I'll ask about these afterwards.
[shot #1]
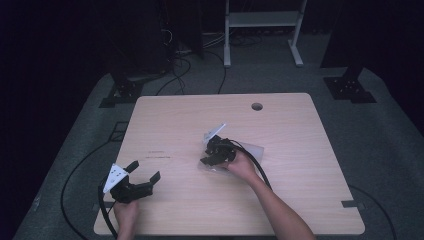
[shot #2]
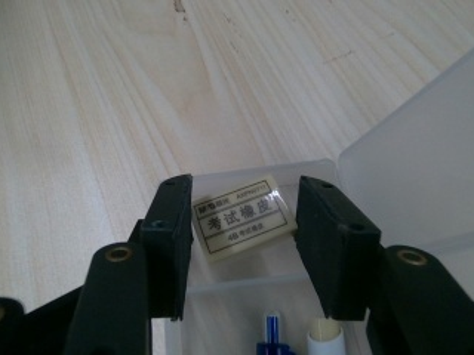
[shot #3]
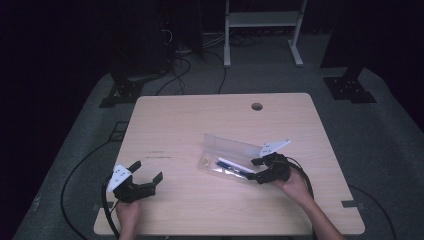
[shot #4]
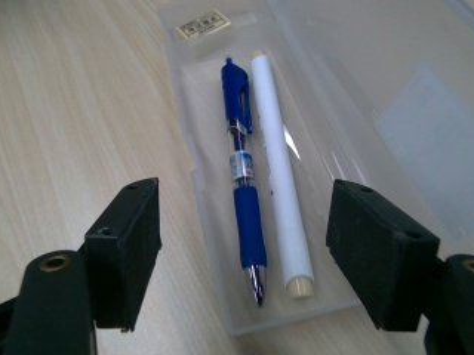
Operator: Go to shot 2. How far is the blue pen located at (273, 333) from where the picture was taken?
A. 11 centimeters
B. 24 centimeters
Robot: A
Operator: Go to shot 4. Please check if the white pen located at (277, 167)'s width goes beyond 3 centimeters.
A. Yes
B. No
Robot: B
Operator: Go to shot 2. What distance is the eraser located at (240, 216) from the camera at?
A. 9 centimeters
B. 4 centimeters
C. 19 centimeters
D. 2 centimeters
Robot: A
